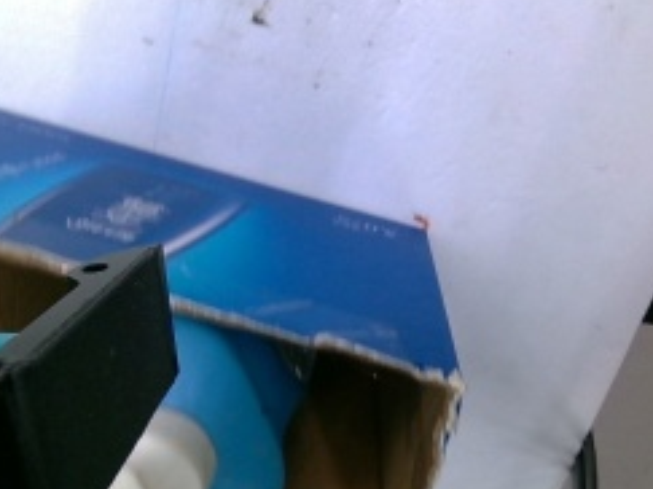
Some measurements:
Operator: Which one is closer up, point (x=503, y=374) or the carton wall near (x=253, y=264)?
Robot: The nearer one is the carton wall near (x=253, y=264).
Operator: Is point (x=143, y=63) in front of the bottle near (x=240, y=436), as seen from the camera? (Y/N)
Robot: N.
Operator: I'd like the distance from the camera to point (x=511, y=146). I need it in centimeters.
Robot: Its depth is about 30.9 cm.
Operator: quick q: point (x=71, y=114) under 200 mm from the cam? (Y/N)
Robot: N.
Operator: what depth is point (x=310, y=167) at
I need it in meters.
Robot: Close to 0.321 m.
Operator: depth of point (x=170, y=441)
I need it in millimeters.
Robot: It's 148 mm away.
